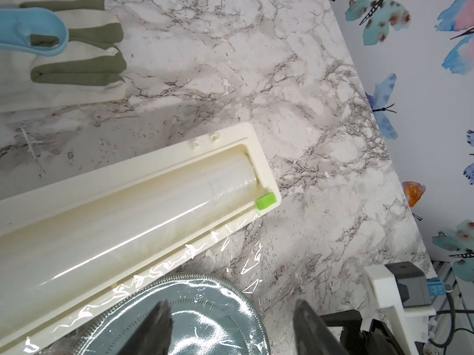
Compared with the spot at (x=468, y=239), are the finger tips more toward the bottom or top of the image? bottom
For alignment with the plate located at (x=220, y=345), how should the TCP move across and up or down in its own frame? left: 0.010 metres and down: 0.186 metres
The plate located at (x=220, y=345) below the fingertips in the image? yes
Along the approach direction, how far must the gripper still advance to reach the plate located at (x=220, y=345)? approximately 0.089 metres
